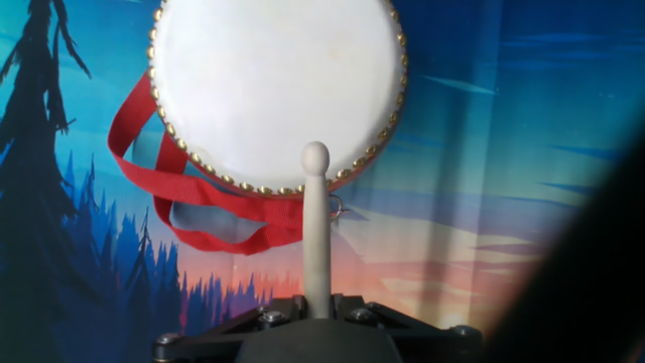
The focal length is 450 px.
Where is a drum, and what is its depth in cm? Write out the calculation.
Location: (276, 72)
Edges: (154, 99), (403, 99)
Span in the image = 403 - 154 = 249 px
True span ~ 16.0 cm
Depth = focal length * true span / span in the image = 450 * 16.0 / 249 = 28.9 cm
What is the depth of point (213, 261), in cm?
40.8
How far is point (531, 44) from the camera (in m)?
0.405
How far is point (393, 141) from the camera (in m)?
0.407
